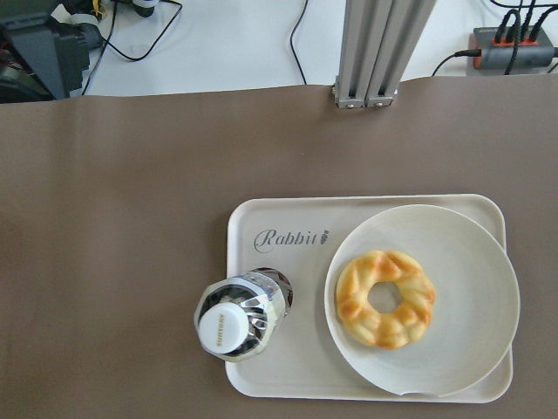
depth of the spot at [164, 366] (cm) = 47
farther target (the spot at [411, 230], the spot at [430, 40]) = spot at [430, 40]
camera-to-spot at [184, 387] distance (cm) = 47
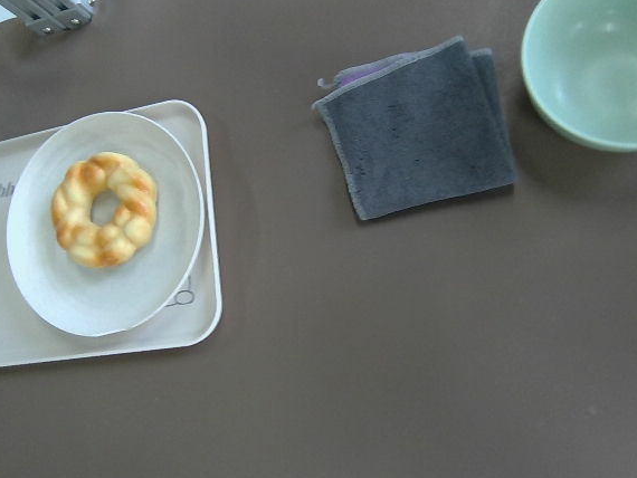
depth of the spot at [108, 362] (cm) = 46
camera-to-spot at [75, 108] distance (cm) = 51
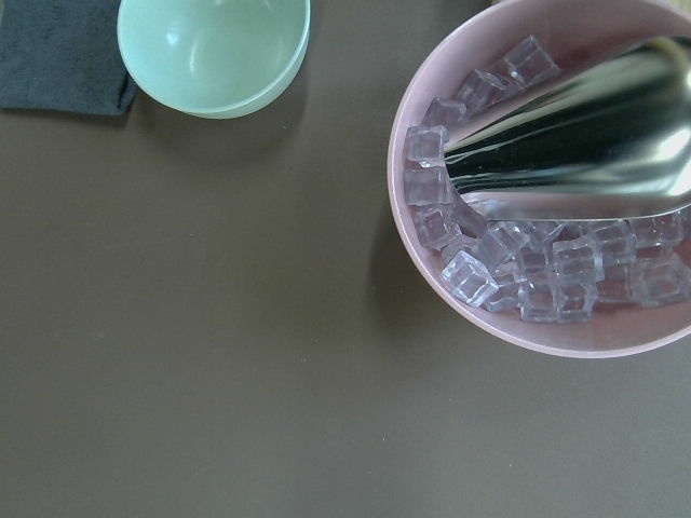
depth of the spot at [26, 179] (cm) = 40
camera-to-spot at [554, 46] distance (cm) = 30
